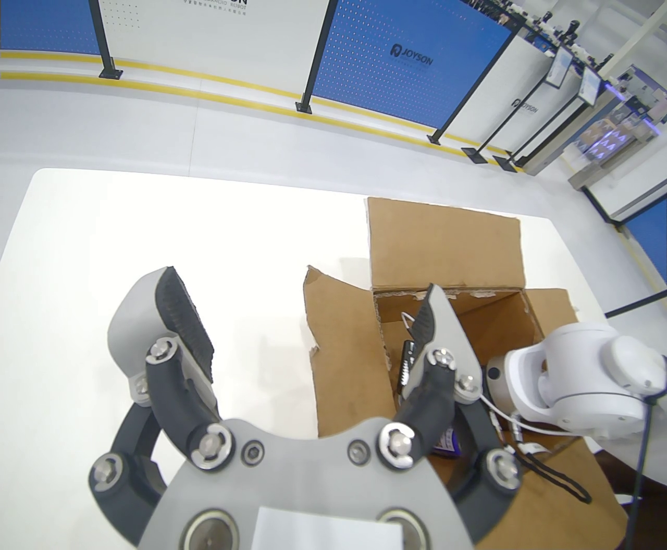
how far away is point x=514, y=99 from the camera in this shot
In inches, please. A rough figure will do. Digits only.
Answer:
92
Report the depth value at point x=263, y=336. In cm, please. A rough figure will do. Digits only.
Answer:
40
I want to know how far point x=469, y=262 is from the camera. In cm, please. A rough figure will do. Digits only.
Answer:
37
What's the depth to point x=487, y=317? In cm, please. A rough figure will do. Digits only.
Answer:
46
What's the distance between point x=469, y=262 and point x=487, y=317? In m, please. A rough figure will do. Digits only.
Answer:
0.16
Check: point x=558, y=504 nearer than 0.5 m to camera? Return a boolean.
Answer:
true
